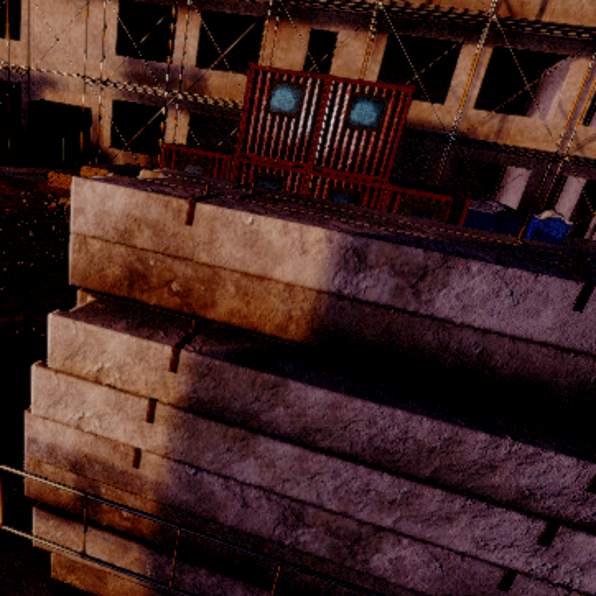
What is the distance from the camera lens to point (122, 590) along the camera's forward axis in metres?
3.56

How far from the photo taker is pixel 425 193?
56.7ft

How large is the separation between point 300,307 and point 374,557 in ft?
5.34

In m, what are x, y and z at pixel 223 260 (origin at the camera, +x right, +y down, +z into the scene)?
(-0.51, -0.23, 3.50)

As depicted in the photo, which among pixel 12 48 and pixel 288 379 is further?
pixel 12 48

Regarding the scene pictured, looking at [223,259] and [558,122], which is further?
[558,122]

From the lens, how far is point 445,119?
957 inches

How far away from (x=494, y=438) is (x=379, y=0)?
22446 millimetres

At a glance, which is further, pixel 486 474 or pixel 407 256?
pixel 407 256

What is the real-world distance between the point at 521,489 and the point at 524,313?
3.28 feet

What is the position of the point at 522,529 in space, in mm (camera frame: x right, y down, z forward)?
(1205, 1268, 2926)

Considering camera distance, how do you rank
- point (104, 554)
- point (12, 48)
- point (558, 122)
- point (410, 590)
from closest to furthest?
point (410, 590) < point (104, 554) < point (558, 122) < point (12, 48)

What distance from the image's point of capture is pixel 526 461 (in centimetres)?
287

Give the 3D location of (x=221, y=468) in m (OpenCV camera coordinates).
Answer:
(-0.48, 1.07, 3.15)

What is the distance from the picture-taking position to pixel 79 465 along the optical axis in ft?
11.0

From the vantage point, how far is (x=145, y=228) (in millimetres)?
3530

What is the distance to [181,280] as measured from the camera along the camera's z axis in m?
3.59

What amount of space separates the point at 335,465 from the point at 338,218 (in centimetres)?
180

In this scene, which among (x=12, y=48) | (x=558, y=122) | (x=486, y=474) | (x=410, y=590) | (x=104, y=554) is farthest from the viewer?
(x=12, y=48)

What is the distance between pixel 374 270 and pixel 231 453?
55.6 inches

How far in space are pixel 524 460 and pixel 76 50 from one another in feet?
94.3

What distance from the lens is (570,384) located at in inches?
132

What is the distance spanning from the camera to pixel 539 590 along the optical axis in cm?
300
